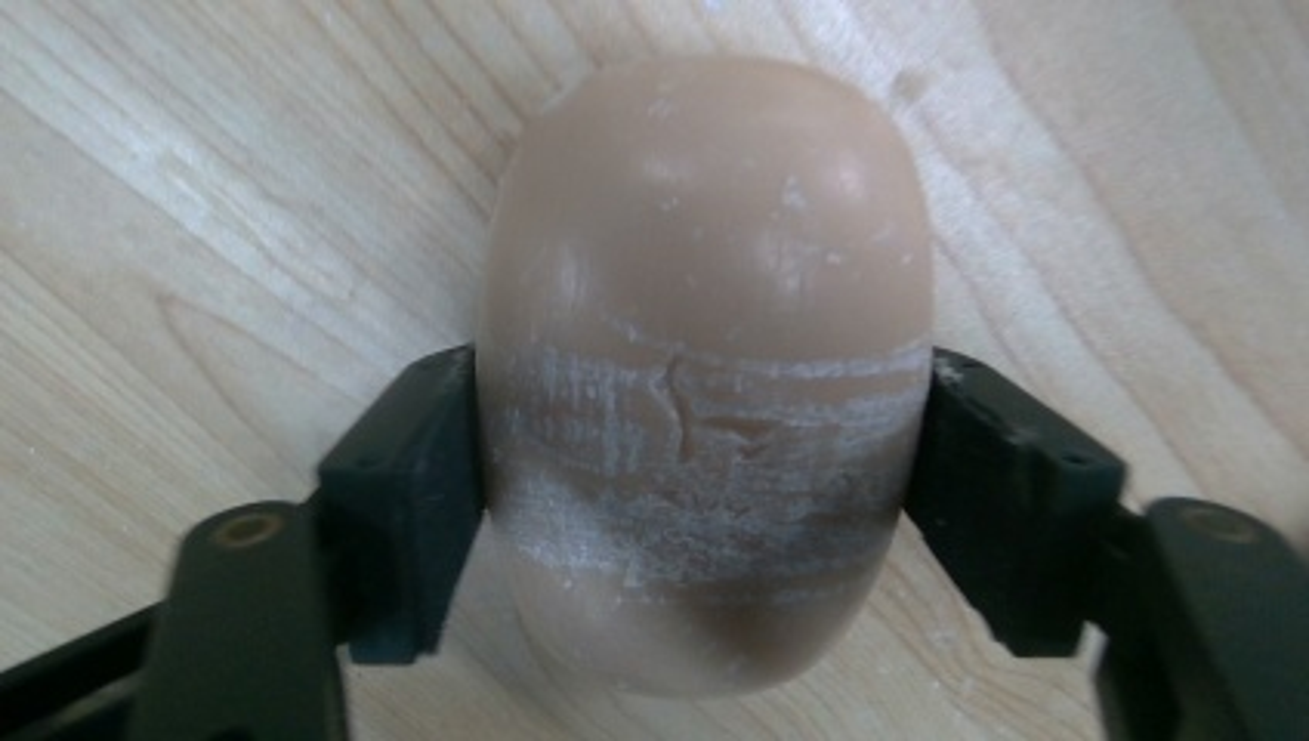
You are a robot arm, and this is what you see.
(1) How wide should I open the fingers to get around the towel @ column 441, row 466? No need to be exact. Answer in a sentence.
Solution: The camera can't see the towel from here.
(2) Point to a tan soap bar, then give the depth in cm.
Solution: column 708, row 372, 7 cm
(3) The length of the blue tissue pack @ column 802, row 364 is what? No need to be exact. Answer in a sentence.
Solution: This image doesn't seem to have a blue tissue pack in it.
